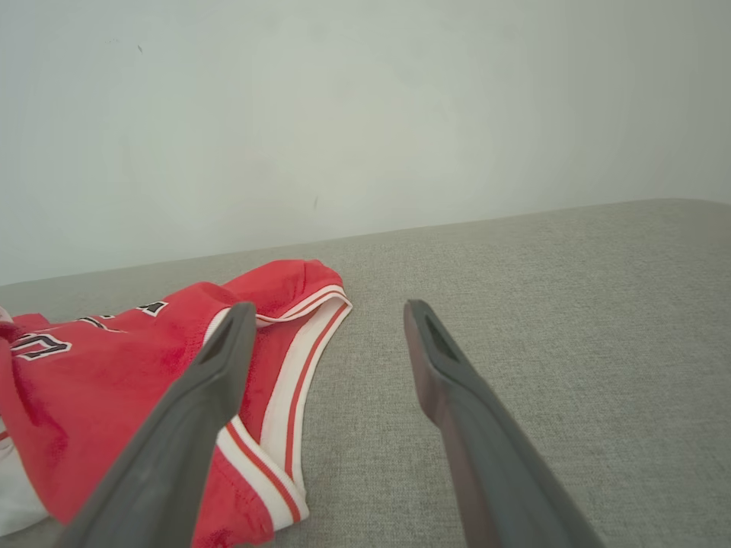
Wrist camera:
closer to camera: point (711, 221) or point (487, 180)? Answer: That would be point (711, 221).
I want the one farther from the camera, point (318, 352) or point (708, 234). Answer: It would be point (708, 234).
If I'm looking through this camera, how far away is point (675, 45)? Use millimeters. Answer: Depth: 472 millimetres.
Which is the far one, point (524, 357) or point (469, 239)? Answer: Point (469, 239) is the more distant one.
